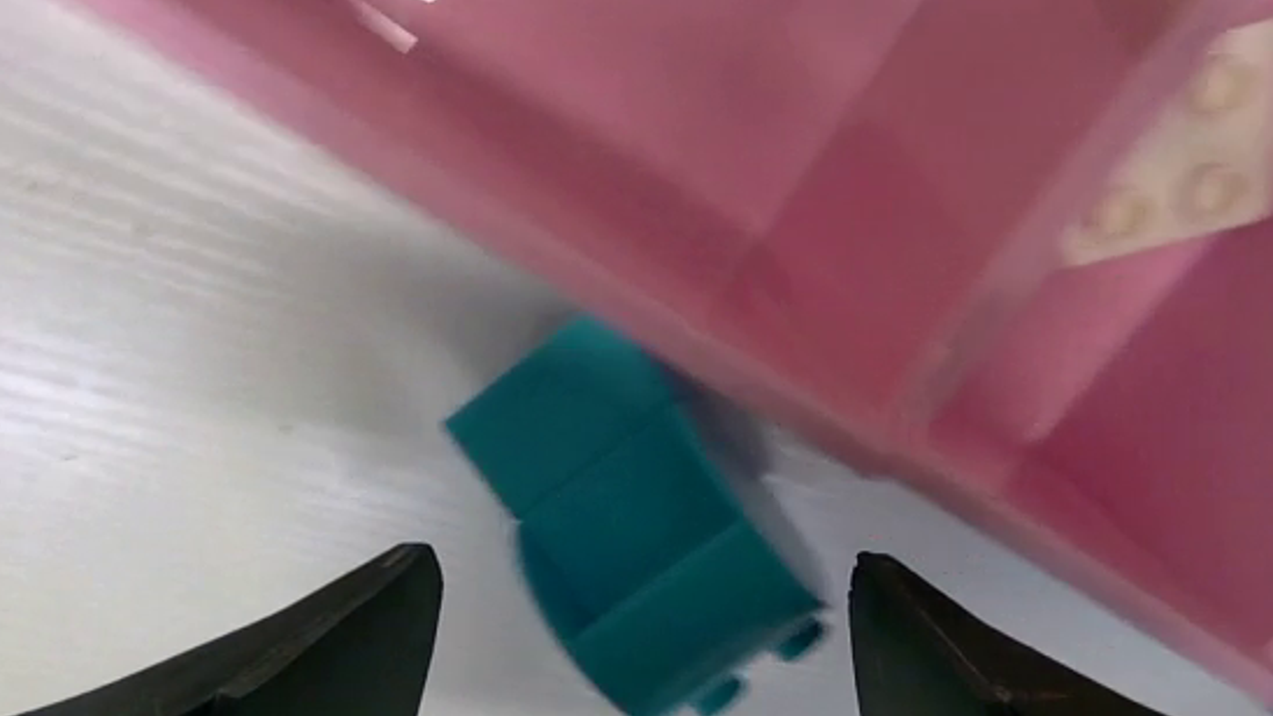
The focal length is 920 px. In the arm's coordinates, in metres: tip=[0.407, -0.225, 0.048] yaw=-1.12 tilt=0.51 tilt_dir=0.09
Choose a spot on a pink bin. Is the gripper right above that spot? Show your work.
Pink bin: pixel (795, 135)
Going straight down, the gripper lands at: (632, 570)
Offset right in the picture ~ 0.032 m
Offset up in the picture ~ 0.066 m
Picture right, in the arm's axes = (cos(yaw), sin(yaw)) = (cos(-1.12), sin(-1.12)) = (0.436, -0.900)
Picture up, in the arm's axes = (-sin(yaw), cos(yaw)) = (0.900, 0.436)
Move = offset right * picture right + offset up * picture up = 0.032 * (0.436, -0.900) + 0.066 * (0.900, 0.436) = (0.073, 0.000) m
Goal = tip + move = (0.407, -0.225) + (0.073, 0.000) = (0.480, -0.225) m
Distance to move = sqrt(0.073**2 + 0.000**2) = 0.073 m
Lined up (within 0.02 m)? 0.073 >= 0.02, so no
